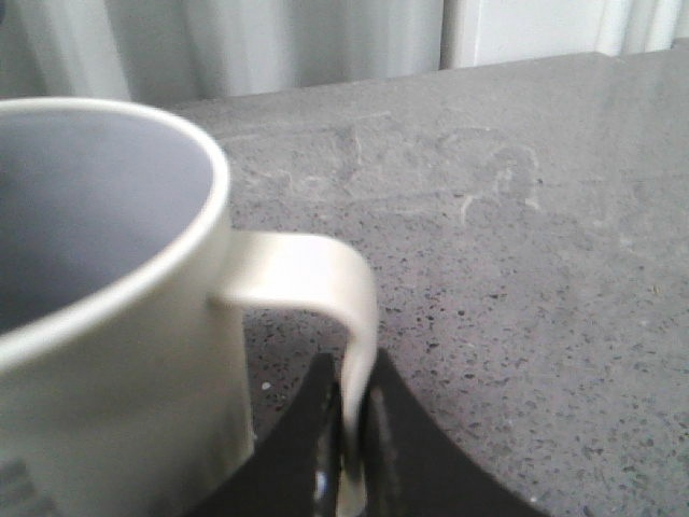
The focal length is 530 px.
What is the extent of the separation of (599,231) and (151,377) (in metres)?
0.223

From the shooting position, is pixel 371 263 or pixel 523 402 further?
pixel 371 263

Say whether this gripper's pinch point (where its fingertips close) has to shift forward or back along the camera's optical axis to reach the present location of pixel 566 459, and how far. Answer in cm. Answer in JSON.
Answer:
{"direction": "forward", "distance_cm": 3.3}

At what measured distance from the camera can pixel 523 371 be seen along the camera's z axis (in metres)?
0.175

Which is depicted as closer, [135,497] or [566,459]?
[135,497]

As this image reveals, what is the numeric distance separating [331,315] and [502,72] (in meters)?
0.400

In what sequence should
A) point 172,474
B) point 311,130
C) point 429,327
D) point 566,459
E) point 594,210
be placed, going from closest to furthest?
point 172,474 → point 566,459 → point 429,327 → point 594,210 → point 311,130

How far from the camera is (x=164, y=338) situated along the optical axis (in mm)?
69

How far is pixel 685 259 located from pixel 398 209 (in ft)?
0.405

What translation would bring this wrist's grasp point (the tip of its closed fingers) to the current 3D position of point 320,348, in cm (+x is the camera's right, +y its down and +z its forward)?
(-1.0, 0.4, 7.1)

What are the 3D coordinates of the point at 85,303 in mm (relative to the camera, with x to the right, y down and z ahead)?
(-29, 6, 60)

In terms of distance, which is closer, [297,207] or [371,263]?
[371,263]

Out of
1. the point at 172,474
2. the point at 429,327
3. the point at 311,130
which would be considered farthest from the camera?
the point at 311,130

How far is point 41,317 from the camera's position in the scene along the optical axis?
0.381ft

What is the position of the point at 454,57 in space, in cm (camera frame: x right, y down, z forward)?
(9.9, -16.4, 46.3)

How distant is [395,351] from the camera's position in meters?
0.185

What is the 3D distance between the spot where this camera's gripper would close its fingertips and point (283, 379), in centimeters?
6.5

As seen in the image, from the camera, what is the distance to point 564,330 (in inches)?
7.50

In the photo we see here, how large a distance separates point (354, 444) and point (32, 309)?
0.245 ft

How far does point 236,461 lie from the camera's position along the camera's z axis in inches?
4.25

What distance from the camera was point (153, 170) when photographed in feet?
0.331

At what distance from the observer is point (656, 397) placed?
0.540 ft

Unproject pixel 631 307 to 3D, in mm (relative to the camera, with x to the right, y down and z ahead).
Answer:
(108, 23, 199)

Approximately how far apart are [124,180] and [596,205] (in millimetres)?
227

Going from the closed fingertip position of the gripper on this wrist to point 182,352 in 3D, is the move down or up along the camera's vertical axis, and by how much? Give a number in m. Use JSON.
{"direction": "up", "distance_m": 0.017}

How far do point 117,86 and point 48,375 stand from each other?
1.424ft

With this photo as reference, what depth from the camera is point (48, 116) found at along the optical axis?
97 millimetres
